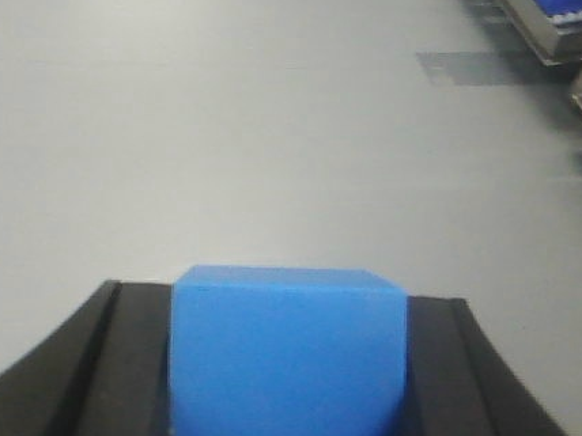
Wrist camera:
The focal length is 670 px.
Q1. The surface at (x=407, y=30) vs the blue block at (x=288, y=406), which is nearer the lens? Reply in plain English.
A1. The blue block at (x=288, y=406) is closest.

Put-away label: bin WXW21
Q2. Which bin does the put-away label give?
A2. Bin WXW21

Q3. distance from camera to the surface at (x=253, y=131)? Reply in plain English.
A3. The surface at (x=253, y=131) sits about 1.53m away.

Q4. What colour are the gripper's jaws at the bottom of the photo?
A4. Dark grey or black

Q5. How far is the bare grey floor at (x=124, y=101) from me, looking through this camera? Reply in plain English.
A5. Approximately 1.52m.

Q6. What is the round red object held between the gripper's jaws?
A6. The object between the jaws isn't round and red; it is a blue block with straight edges.

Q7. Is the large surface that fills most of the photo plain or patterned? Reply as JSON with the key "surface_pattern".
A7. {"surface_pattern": "plain"}

